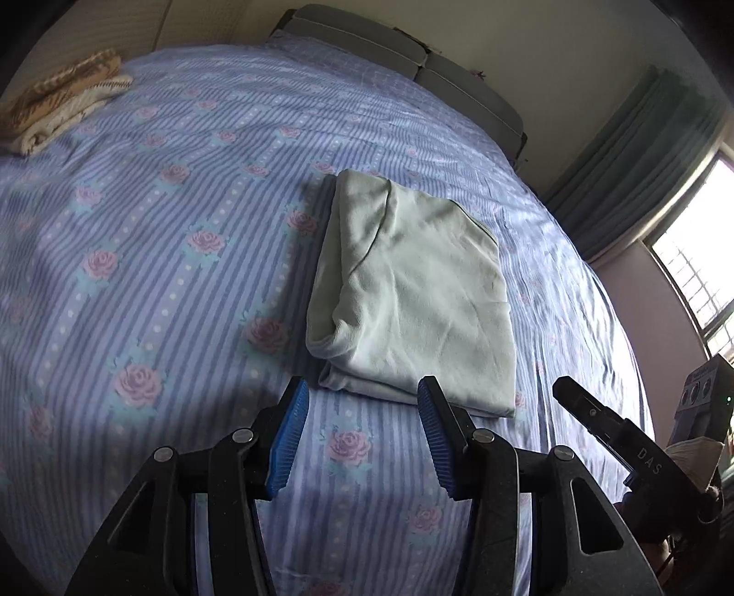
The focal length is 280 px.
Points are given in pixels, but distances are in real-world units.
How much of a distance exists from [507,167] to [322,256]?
153.5 centimetres

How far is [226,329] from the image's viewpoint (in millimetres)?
126

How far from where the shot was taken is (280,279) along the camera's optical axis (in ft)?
0.513

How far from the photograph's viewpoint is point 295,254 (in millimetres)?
171

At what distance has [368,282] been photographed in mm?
155

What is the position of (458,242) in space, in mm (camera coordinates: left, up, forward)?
(-84, 60, 233)

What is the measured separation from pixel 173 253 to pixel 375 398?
0.139 metres

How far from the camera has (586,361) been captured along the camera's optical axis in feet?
1.109

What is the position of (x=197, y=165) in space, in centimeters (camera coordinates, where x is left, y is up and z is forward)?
(12.6, 11.1, 16.6)

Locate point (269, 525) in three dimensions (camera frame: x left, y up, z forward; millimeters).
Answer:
(41, -93, 92)

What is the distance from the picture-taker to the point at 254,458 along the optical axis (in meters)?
0.070

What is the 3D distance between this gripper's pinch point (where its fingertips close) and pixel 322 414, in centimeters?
2.5

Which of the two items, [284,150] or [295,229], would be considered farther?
[284,150]

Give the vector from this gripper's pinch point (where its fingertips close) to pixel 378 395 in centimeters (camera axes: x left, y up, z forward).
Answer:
(-0.8, -1.0, 1.7)

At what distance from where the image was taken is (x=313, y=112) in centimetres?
29.6

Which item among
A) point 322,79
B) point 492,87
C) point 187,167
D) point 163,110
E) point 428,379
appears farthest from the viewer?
point 492,87

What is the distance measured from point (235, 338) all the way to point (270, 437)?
65 mm

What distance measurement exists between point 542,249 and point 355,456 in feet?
1.738

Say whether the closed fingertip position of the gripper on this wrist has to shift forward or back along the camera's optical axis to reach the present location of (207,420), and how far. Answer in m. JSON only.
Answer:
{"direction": "back", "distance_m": 0.030}

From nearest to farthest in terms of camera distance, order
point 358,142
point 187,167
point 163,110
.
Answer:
point 187,167
point 163,110
point 358,142

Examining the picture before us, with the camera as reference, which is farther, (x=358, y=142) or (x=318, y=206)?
(x=358, y=142)

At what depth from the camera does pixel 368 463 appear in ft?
0.419

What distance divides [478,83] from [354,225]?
206.8 cm

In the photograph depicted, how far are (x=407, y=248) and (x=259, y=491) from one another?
0.169 metres

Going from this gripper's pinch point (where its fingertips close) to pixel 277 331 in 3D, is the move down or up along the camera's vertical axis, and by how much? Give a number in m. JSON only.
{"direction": "up", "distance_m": 0.024}

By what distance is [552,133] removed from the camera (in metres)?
1.609

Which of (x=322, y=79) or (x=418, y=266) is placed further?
(x=322, y=79)
